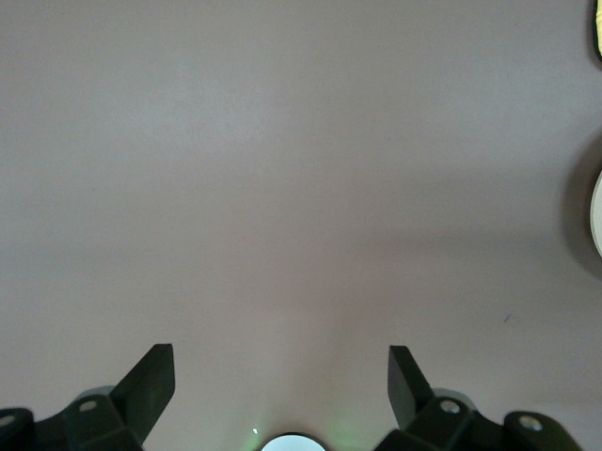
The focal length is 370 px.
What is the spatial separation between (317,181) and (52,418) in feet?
1.70

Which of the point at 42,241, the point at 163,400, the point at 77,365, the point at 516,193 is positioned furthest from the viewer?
the point at 77,365

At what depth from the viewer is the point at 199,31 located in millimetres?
553

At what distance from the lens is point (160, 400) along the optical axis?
0.453 ft

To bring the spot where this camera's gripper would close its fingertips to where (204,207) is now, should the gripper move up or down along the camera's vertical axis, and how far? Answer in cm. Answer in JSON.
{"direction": "up", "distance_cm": 10.0}

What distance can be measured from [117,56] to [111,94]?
5.8cm

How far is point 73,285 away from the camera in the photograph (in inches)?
26.23

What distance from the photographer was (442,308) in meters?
0.64

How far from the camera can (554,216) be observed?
59.1 centimetres

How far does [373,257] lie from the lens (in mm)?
622

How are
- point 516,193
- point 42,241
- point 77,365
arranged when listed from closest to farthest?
point 516,193, point 42,241, point 77,365

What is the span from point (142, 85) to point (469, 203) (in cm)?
56.0

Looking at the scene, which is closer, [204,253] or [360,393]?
[204,253]

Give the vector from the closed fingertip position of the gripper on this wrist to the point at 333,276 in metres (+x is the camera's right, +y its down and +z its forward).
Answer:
(0.061, 0.020, 0.470)

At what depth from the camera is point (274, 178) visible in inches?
23.54

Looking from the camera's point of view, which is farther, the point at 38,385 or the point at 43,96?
the point at 38,385

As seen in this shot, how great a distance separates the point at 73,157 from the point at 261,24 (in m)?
0.38

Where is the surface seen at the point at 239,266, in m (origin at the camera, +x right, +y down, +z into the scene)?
(-0.113, 0.064, 0.639)

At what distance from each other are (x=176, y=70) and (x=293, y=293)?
41.3cm

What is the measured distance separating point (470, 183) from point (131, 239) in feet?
1.91

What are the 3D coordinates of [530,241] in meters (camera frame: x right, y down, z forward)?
(0.376, 0.019, 0.602)

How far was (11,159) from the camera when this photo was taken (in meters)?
0.62

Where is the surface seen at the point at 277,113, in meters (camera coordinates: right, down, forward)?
(-0.043, -0.184, 0.574)

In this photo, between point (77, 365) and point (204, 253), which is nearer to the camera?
point (204, 253)

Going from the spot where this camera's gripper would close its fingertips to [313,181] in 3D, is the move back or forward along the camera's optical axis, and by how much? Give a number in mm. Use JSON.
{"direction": "forward", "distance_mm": 431}

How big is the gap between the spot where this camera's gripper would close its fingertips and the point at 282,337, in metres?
0.52

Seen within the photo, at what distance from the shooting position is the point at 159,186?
61.4cm
